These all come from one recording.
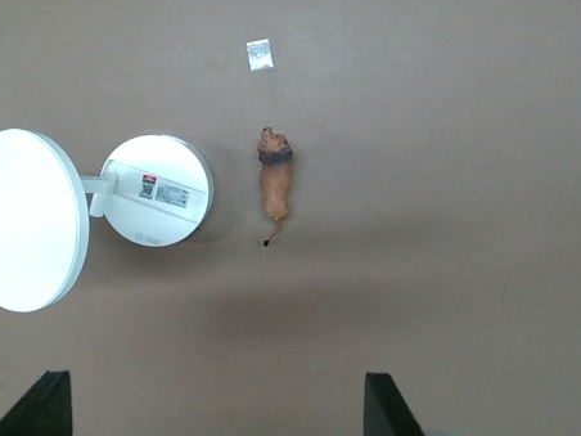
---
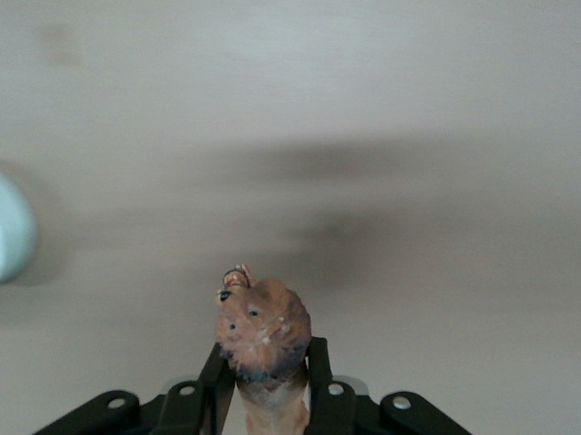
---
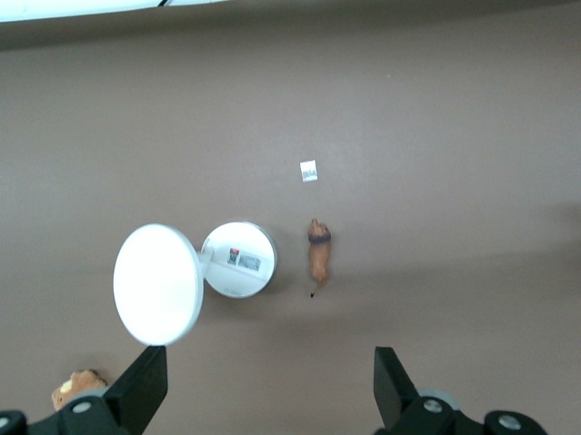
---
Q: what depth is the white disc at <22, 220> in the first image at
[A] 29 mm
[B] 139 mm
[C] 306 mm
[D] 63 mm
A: [C] 306 mm
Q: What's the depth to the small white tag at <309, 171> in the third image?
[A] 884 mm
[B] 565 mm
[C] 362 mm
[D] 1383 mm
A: [B] 565 mm
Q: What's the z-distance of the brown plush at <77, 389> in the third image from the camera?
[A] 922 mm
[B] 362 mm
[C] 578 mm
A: [C] 578 mm
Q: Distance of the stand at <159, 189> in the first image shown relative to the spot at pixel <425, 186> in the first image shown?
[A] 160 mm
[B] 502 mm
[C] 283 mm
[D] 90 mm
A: [C] 283 mm
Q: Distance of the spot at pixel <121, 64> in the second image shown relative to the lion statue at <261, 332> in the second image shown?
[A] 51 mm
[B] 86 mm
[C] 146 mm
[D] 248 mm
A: [D] 248 mm
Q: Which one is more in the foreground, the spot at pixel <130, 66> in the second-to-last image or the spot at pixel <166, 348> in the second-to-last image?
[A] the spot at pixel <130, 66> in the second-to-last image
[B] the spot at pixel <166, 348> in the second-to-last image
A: [A] the spot at pixel <130, 66> in the second-to-last image
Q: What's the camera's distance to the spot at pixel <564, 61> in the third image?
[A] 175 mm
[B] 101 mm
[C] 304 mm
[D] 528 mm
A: [D] 528 mm
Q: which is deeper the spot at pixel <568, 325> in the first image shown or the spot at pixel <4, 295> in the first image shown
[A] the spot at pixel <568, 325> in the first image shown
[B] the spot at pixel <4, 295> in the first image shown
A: [A] the spot at pixel <568, 325> in the first image shown
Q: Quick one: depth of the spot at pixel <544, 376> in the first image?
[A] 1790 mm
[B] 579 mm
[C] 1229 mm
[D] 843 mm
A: [B] 579 mm
